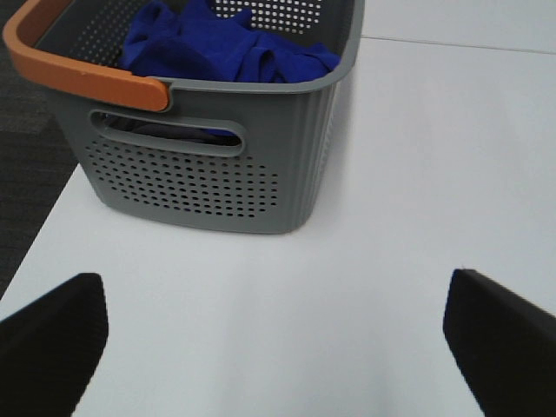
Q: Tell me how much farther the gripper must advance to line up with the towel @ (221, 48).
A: approx. 40.6 centimetres
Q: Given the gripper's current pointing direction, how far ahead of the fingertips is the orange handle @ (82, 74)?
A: approx. 19.5 centimetres
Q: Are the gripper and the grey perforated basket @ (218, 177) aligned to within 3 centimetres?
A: no
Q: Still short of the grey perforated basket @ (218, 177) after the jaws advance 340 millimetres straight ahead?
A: no
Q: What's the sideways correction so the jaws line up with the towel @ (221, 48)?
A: left by 5.5 centimetres
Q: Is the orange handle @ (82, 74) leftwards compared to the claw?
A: yes
